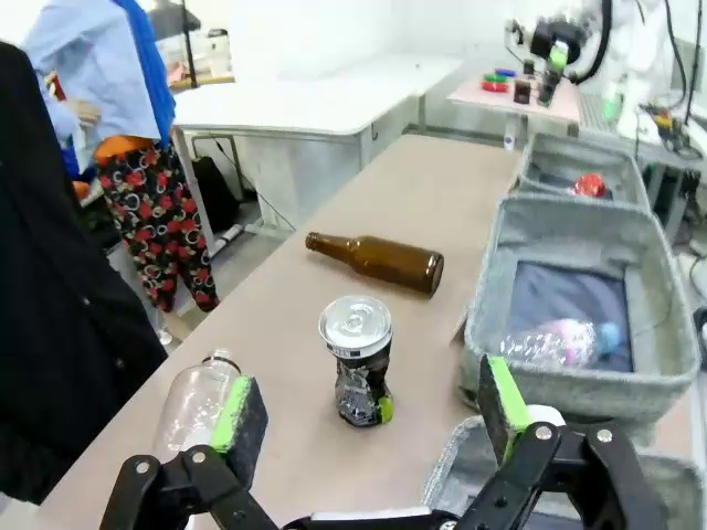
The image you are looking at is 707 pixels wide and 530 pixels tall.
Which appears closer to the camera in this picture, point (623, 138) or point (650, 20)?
point (650, 20)

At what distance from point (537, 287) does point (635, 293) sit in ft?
0.45

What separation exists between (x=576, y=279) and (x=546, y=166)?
361 mm

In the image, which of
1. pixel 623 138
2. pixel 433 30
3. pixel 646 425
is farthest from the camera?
pixel 433 30

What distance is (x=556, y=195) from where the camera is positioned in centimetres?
53.0

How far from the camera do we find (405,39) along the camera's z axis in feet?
9.16

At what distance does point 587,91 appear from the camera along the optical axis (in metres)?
2.02

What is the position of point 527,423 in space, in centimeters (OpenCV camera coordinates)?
(4.7, 4.2, 9.8)

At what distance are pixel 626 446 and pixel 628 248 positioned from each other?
0.50m

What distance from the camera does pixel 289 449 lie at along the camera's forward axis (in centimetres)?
34.3

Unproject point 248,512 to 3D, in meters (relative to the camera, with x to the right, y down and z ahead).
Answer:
(-0.024, 0.053, 0.074)

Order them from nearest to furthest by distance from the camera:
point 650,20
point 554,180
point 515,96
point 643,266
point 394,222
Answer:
point 643,266, point 394,222, point 554,180, point 650,20, point 515,96

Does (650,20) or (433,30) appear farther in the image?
(433,30)

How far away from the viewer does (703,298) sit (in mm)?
590

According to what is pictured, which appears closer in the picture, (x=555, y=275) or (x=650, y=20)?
(x=555, y=275)

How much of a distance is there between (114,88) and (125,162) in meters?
0.23

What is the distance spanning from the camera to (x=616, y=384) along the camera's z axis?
264 mm

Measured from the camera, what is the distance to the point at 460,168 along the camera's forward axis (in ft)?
2.60

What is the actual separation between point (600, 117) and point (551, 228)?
1583mm

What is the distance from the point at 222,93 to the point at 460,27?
1998mm

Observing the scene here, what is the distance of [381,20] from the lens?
2361 millimetres

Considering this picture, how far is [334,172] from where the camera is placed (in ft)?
7.21

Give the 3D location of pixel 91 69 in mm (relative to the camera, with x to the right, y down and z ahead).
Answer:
(-766, -582, 871)
